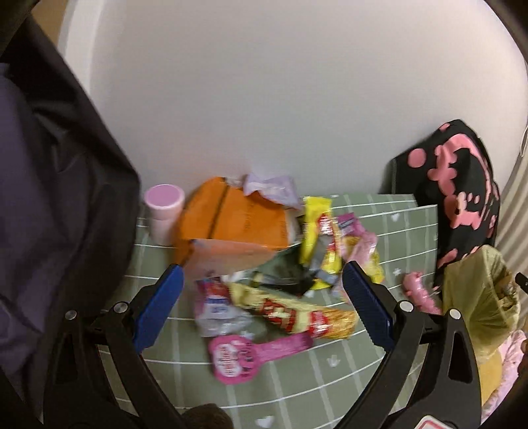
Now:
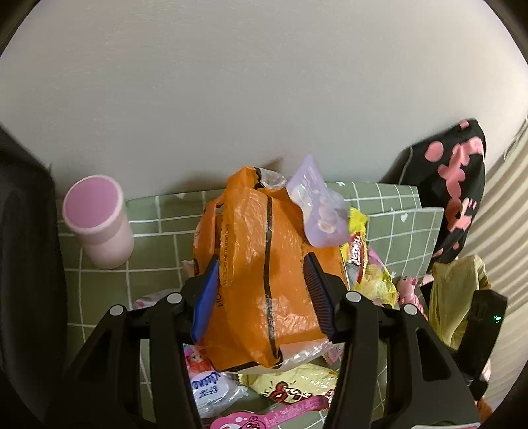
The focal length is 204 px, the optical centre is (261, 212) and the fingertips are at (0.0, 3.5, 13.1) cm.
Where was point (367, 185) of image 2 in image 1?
[358, 196]
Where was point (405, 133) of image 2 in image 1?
[382, 149]
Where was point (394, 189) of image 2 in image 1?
[387, 197]
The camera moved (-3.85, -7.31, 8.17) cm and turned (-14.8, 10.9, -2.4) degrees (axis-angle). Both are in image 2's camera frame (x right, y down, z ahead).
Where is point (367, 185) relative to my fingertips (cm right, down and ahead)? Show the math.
In image 1: (358, 196)
Lens distortion: noticeable, but triangulation still works here
Corrected for the turn = (358, 196) rotated by (14.8, -10.9, 2.4) degrees = (319, 147)
Disparity in x = 319 - 367 = -48 px
Pixels from centre = 319 - 261 = 58 px
Depth = (focal length * move right - pixels from centre * move ahead) / disparity = (204 * (-3.85) - 58 * 8.17) / (-48) = (-785.4 - 473.86) / (-48) = -1259.26 / (-48) = 26.2 cm
Right of the camera ~ 15.1 cm
Down from the camera ~ -3.9 cm
Offset = (right, down, depth) - fingertips = (15.1, -3.9, 26.2) - (0.0, 3.5, 13.1) = (15.1, -7.4, 13.1) cm
Between the fingers? no
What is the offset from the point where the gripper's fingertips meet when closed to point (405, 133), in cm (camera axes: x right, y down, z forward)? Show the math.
In image 1: (382, 149)
Lens distortion: too large to triangulate
Depth ~ 21.5 cm
Right of the camera ~ 20.0 cm
Down from the camera ~ -11.0 cm
Offset = (right, down, depth) - fingertips = (20.0, -11.0, 21.5) - (0.0, 3.5, 13.1) = (20.0, -14.5, 8.4) cm
Between the fingers? no
